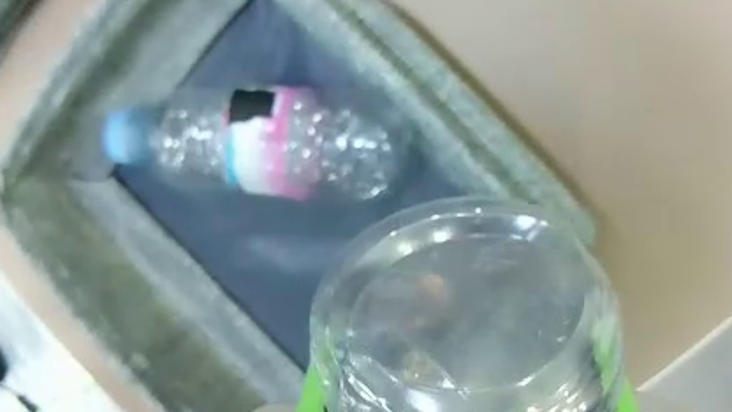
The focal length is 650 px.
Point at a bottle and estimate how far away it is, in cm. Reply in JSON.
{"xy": [271, 141], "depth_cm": 30.7}
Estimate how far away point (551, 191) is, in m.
0.31
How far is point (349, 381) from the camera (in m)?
0.12
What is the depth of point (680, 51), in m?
0.31
